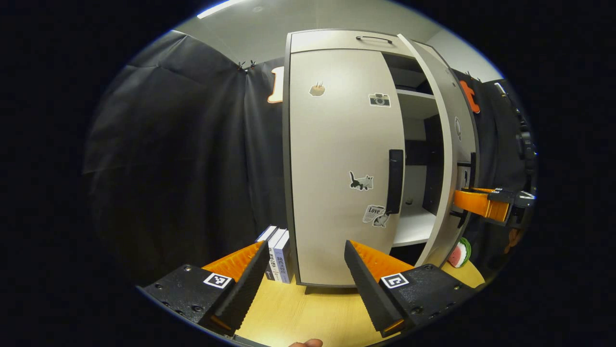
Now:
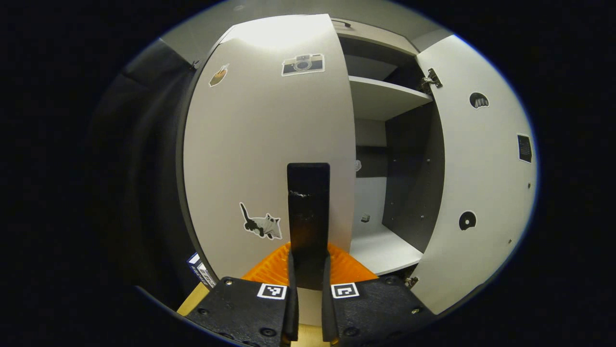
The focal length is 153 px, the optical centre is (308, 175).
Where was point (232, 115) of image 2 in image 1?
[347, 127]
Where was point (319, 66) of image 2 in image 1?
[388, 104]
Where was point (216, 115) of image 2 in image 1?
[335, 125]
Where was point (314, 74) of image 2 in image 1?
[386, 108]
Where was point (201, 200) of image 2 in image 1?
[325, 173]
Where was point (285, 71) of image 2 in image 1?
[371, 102]
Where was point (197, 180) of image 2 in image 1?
[323, 162]
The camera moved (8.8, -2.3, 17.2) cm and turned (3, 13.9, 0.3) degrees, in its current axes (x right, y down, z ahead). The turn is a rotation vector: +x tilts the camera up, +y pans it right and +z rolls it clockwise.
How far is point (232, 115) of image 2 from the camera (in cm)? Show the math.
In image 1: (347, 127)
Lens distortion: too large to triangulate
Depth ≈ 14.2 cm
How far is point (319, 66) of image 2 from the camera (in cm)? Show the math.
In image 1: (388, 104)
Lens distortion: too large to triangulate
Depth ≈ 12.3 cm
